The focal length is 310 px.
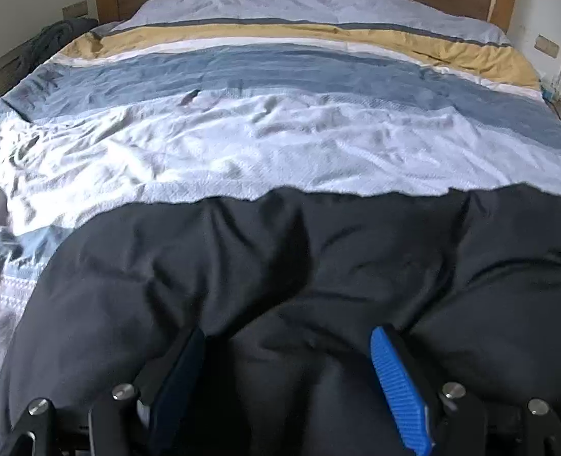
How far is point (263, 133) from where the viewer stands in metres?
0.426

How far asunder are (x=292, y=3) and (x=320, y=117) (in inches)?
28.13

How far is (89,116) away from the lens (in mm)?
490

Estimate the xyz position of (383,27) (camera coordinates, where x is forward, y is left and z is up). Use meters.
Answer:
(0.811, -0.320, 0.642)

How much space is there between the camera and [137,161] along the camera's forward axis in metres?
0.384

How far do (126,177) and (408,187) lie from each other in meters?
0.349

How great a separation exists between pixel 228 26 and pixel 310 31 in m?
0.251

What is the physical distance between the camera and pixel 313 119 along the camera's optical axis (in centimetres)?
45.8

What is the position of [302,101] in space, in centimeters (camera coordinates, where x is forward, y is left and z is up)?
(49.8, -3.6, 21.4)

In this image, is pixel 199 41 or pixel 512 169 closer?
pixel 512 169

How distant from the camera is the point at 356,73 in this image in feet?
1.992

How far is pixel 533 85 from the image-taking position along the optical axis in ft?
2.418

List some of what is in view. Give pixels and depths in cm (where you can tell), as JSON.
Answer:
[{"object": "black padded coat", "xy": [344, 260]}, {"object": "bed", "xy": [241, 147], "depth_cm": 40.3}]

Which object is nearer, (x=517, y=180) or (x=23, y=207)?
(x=23, y=207)

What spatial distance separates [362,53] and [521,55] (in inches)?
26.28

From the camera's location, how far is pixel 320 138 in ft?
1.385

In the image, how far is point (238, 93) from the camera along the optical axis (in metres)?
0.516

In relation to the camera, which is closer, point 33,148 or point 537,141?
point 33,148
